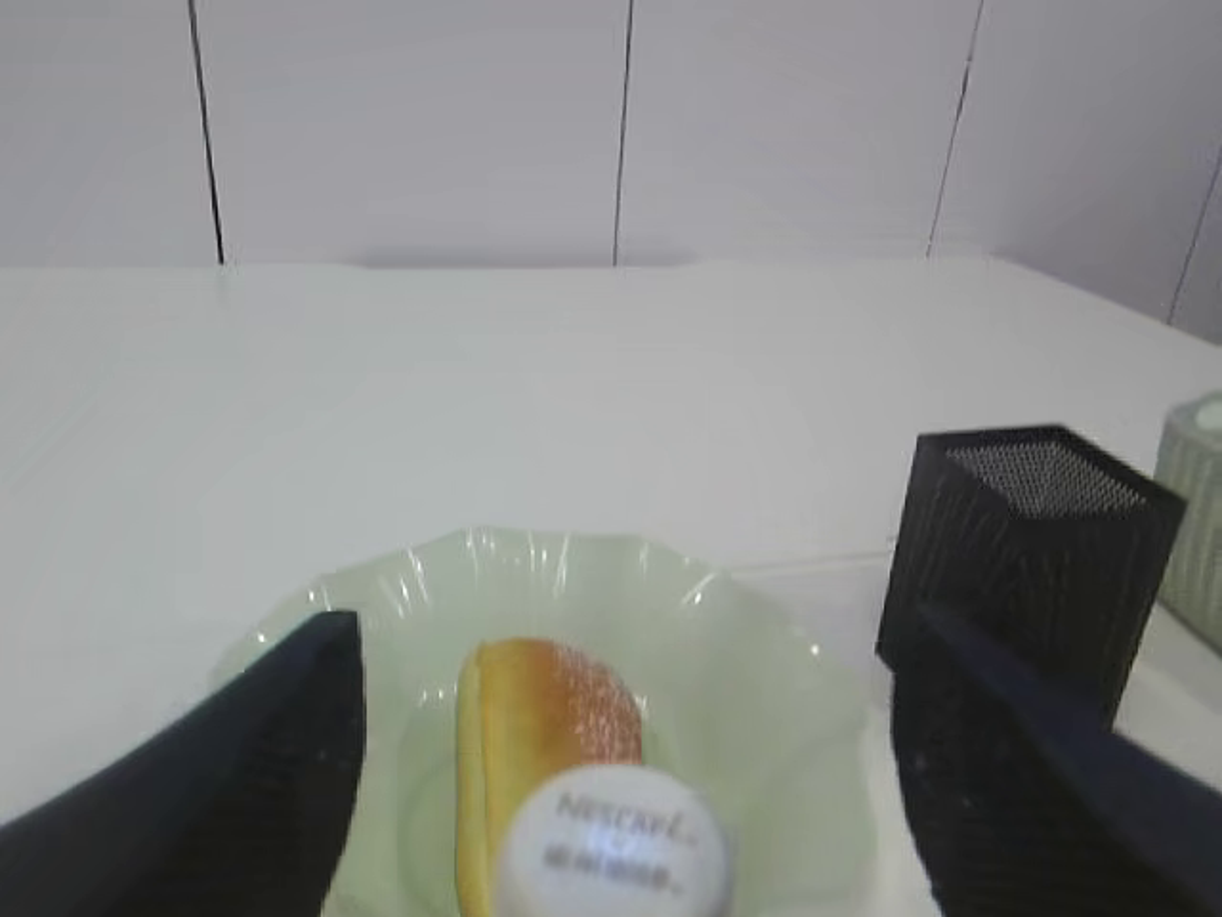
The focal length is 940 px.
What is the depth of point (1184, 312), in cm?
131.1
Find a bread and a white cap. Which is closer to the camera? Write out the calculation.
Bread: pixel (545, 711), depth ≈ 30.1 cm
White cap: pixel (613, 841), depth ≈ 12.1 cm
Comparison: 12.1 < 30.1
Closer to the camera: white cap
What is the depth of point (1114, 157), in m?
1.169
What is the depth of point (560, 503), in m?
0.548
